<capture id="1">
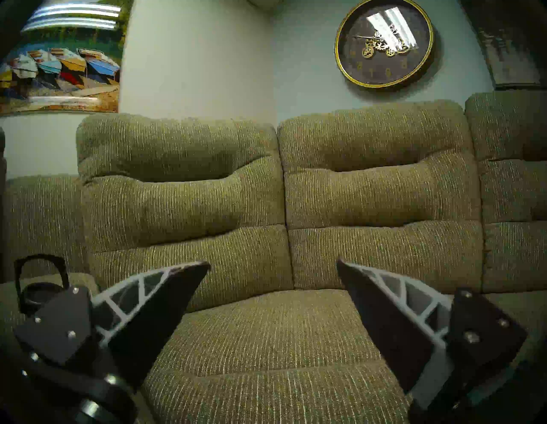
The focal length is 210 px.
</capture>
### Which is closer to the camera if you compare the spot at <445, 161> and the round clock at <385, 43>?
The spot at <445, 161>.

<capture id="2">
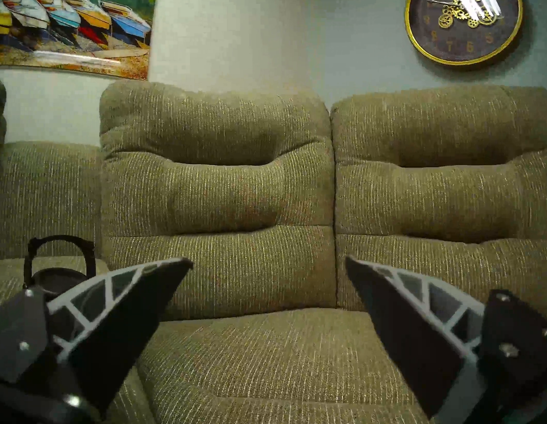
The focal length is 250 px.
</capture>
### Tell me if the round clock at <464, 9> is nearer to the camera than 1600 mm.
Yes.

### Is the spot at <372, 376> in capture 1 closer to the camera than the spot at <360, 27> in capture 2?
Yes.

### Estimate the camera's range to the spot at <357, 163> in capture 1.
726 mm.

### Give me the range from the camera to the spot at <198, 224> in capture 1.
632 mm.

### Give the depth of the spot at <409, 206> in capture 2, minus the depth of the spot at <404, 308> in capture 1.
574 mm.

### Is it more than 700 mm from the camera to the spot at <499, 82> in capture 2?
Yes.

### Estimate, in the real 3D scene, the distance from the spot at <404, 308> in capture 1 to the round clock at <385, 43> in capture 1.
1464 mm.

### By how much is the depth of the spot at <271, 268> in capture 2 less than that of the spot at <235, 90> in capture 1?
785 mm.

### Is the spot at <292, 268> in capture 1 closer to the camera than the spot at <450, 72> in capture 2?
Yes.

